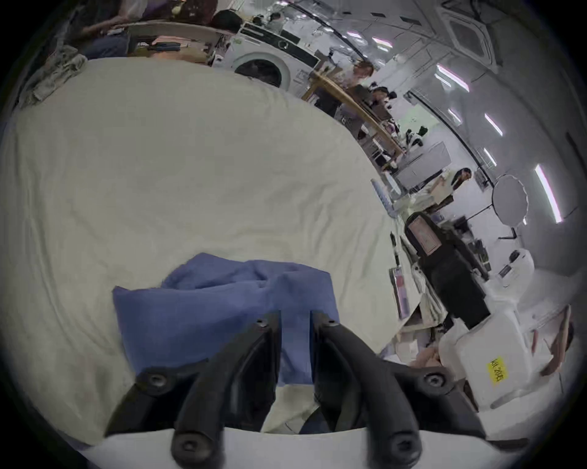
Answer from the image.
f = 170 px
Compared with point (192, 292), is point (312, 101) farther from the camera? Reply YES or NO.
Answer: YES.
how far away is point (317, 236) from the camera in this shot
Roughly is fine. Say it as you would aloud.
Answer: Thirteen inches.
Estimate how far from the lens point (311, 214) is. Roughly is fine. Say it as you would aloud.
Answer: Fourteen inches.
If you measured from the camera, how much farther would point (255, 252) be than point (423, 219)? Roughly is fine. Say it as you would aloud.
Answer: Four inches.
